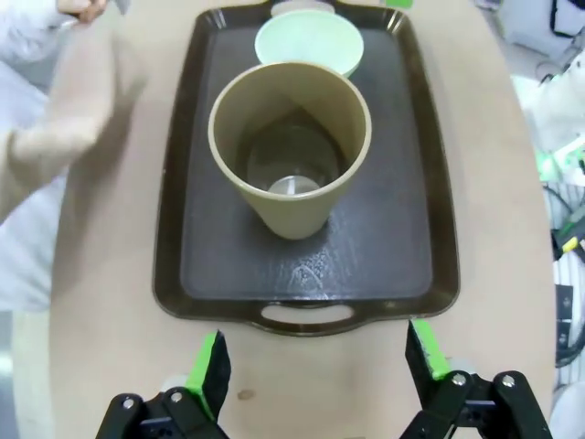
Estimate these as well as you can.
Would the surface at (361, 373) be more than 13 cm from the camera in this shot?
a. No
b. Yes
b.
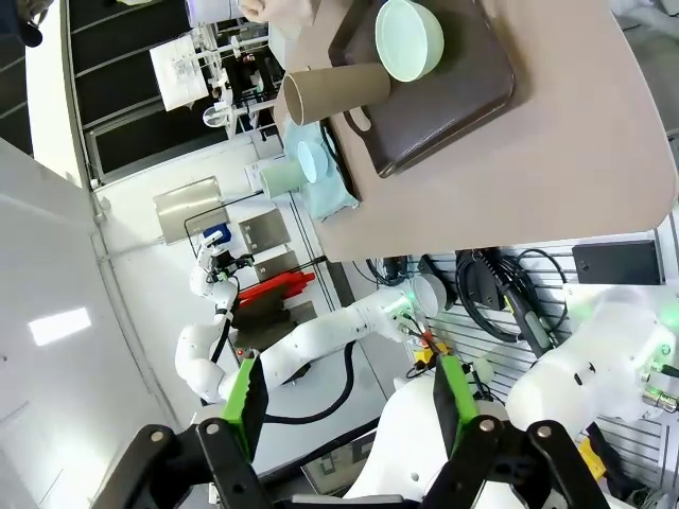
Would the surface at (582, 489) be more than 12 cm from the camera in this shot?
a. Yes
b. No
b.
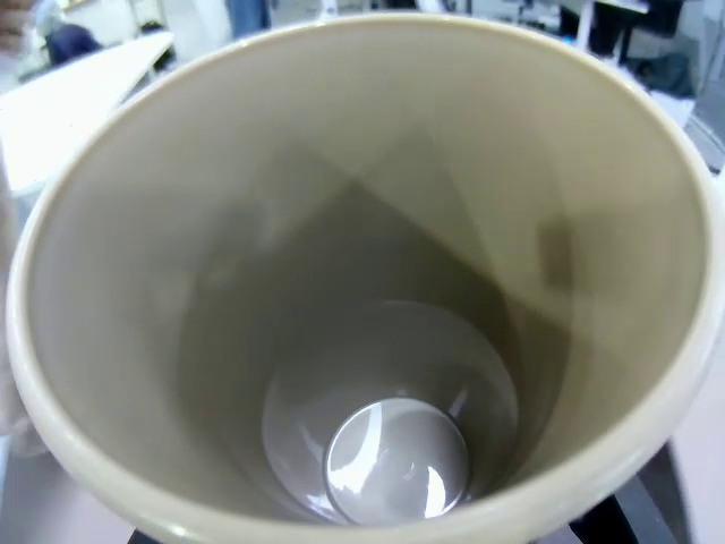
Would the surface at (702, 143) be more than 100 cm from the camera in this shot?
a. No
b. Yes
b.
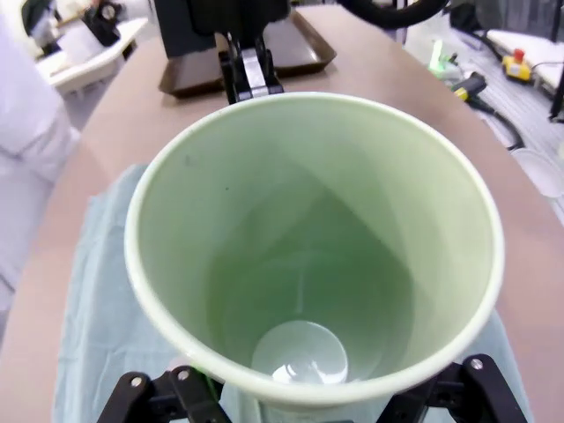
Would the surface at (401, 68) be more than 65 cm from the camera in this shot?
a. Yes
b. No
b.
